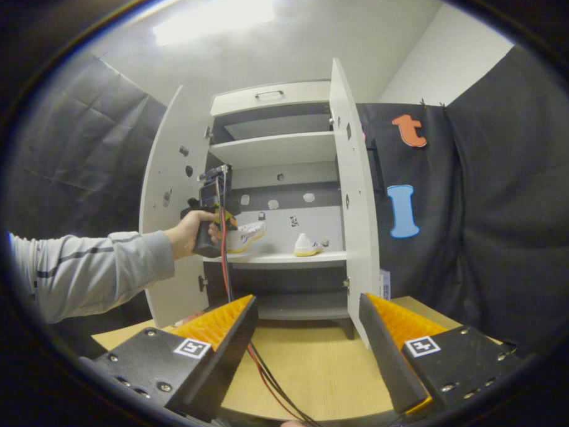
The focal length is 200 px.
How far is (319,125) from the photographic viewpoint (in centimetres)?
75.5

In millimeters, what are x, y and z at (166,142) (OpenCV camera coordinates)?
(-324, -214, 436)

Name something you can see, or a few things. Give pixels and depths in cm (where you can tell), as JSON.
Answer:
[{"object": "wooden table", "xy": [313, 366], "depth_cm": 37.5}, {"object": "cabinet", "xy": [276, 152]}]

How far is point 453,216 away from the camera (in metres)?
0.817

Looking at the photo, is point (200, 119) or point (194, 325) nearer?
point (194, 325)

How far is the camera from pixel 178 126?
47.5 cm

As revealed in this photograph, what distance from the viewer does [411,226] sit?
870 mm

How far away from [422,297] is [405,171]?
809 mm

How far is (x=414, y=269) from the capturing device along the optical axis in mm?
841

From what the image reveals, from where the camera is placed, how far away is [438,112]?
883 mm

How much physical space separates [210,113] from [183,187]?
37.1 centimetres

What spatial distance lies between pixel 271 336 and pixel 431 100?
6.410 feet

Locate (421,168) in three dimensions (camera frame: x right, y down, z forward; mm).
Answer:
(753, -292, 888)

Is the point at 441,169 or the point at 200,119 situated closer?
the point at 200,119

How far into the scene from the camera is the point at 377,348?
0.273 ft

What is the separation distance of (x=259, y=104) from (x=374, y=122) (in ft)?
2.458

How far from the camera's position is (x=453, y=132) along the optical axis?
83.0 cm
